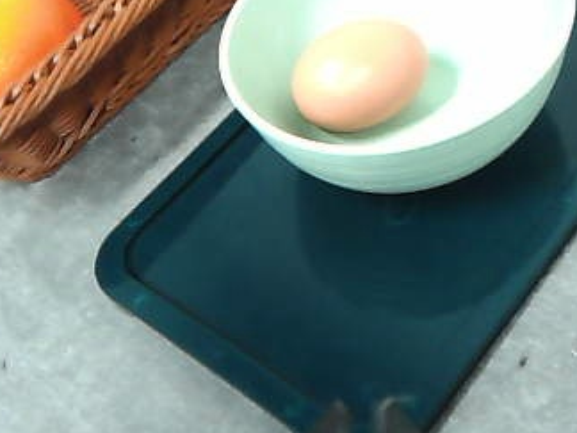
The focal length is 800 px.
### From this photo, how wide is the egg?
~5.7 centimetres

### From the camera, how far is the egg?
~31.4 centimetres

